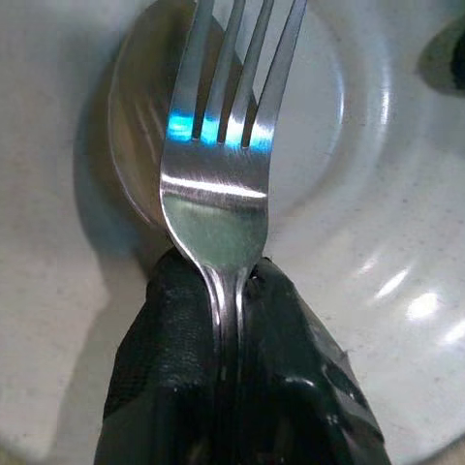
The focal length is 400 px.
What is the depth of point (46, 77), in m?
0.097
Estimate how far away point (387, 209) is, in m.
0.131
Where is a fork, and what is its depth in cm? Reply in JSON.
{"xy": [214, 169], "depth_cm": 9.3}
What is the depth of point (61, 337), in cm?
9.4
